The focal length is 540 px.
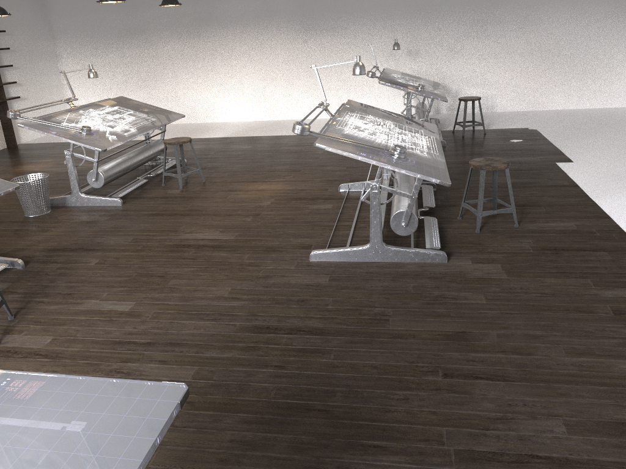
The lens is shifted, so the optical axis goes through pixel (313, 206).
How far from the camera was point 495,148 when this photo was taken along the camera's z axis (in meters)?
6.90

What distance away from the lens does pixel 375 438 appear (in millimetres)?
2235

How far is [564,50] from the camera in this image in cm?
899

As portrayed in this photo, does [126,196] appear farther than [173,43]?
No

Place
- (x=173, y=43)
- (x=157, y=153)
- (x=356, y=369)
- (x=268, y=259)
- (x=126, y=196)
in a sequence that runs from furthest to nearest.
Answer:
(x=173, y=43) → (x=157, y=153) → (x=126, y=196) → (x=268, y=259) → (x=356, y=369)

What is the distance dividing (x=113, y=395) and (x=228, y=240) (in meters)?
3.09

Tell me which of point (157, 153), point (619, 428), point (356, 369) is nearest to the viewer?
point (619, 428)

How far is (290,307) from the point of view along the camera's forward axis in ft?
10.9

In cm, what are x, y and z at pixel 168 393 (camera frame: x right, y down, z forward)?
(-37, 48, 138)

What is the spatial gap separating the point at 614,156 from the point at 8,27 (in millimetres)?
9548

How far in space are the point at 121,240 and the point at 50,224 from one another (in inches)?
40.0

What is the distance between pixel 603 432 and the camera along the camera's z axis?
2188mm

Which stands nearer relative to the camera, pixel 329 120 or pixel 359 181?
pixel 329 120

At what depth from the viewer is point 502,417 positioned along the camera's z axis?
230 centimetres

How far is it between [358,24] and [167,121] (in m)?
4.32

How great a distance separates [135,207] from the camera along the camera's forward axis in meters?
5.48

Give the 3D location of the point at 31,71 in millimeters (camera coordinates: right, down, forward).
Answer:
(-5121, -2449, 9848)

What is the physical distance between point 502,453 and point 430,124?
363 centimetres

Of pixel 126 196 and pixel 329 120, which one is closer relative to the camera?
pixel 329 120

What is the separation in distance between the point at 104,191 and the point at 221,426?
174 inches

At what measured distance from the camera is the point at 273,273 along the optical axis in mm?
3800

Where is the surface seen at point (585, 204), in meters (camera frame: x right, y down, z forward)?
(2.38, -0.02, 4.74)

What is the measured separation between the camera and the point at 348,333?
3010 mm
